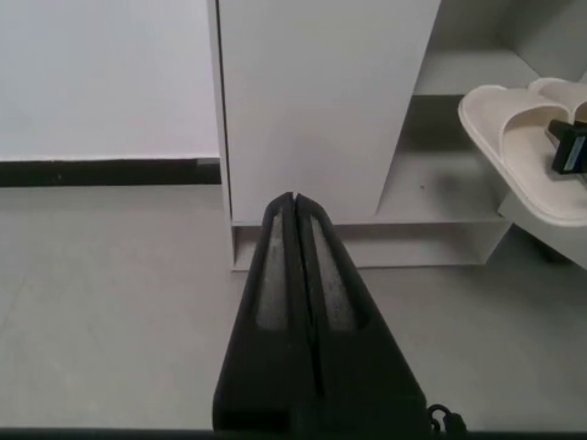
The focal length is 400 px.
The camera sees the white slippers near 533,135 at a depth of 15.2 inches.
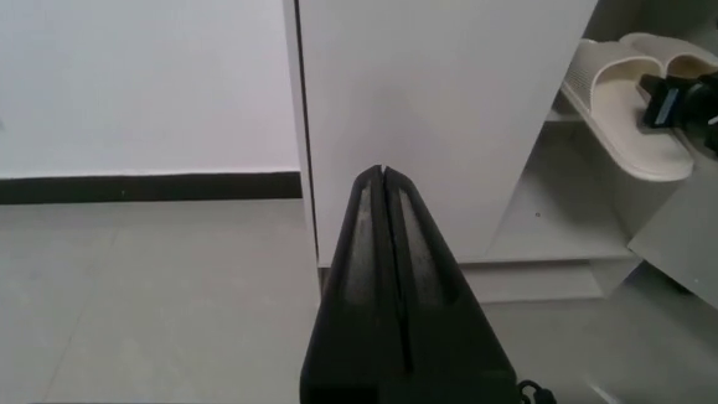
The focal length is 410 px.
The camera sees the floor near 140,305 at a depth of 22.9 inches.
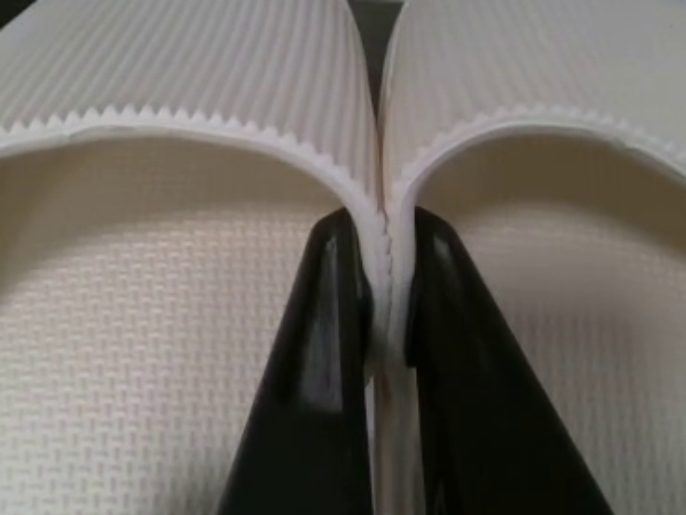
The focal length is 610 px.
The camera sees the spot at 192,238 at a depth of 6.3 inches.
